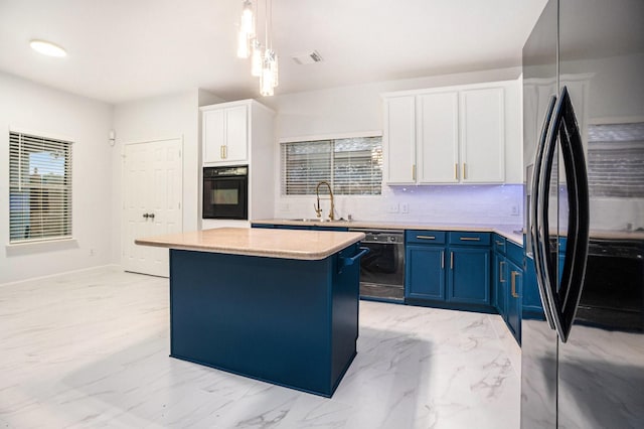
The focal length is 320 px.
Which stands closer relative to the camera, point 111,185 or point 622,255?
point 622,255

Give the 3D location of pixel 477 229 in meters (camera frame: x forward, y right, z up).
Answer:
(3.33, 1.60, -0.15)

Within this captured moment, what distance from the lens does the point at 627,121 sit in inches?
26.5

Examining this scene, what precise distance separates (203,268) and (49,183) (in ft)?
13.4

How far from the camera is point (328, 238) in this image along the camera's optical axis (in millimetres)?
2146

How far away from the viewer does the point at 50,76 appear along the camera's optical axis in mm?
4246

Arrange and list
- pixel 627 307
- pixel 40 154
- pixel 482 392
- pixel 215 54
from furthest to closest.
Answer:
pixel 40 154
pixel 215 54
pixel 482 392
pixel 627 307

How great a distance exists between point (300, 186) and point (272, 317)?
2.99m

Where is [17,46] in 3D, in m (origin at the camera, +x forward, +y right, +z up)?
(3.47, -3.27, 1.80)

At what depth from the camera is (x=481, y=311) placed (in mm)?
3393

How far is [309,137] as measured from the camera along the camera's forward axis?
4.68 metres

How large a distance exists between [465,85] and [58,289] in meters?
5.64

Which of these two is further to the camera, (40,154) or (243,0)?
(40,154)

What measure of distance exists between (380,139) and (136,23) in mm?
2963

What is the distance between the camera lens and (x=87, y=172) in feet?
16.8

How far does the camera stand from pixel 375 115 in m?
4.35

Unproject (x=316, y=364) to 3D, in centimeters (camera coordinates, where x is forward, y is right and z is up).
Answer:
(191, -3, -88)

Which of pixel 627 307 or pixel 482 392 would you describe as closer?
pixel 627 307

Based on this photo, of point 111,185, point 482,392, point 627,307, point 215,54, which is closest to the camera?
point 627,307

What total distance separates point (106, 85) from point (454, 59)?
4.64 metres

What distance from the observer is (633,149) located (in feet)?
2.15

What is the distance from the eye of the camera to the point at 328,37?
323 centimetres

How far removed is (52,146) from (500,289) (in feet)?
20.0
